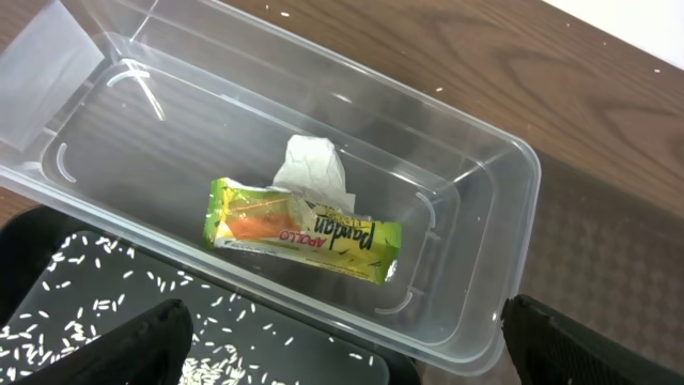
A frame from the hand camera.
The left/right gap between the gripper fingers and the tissue measures 25 mm to the left.
In the gripper's forward direction, the gap from the tips to the tissue measures 160 mm.
